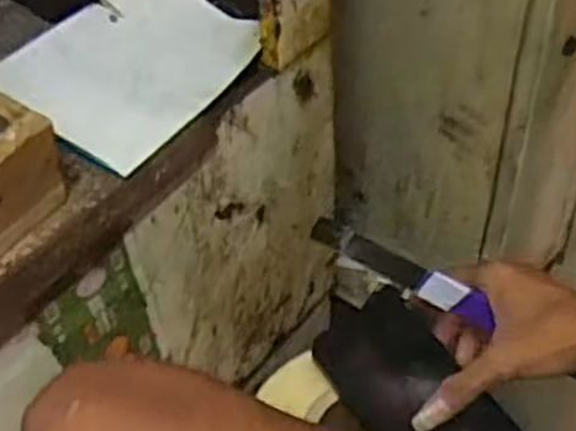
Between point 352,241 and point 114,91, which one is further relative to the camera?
point 114,91

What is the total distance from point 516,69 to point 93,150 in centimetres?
47.9

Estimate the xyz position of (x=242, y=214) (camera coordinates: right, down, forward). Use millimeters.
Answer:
(-41, 0, 792)

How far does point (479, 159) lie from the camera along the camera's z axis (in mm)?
1001

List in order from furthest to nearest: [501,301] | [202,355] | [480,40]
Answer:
1. [480,40]
2. [202,355]
3. [501,301]

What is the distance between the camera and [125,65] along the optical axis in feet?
2.349

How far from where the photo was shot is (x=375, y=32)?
1000 mm

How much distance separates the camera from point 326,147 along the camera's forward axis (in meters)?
0.873

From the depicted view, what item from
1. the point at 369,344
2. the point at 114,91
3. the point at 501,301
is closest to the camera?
the point at 501,301

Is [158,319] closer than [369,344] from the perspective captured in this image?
No

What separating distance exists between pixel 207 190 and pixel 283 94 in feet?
0.365

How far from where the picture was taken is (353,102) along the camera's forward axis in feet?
3.523

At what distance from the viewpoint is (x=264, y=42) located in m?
0.742

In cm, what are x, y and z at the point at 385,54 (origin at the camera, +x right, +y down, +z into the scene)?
(11.7, -19.2, 102.2)

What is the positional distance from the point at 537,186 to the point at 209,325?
19.67 inches

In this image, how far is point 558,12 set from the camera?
85.7 cm

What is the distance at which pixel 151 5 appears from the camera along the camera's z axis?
2.567ft

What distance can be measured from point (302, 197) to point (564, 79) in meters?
0.327

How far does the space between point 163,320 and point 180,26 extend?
264mm

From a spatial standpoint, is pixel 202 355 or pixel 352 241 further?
pixel 202 355

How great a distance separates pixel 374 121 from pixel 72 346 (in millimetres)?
548

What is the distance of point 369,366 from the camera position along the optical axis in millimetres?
601

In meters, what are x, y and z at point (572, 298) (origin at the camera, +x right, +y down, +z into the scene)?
(0.175, 0.051, 0.512)
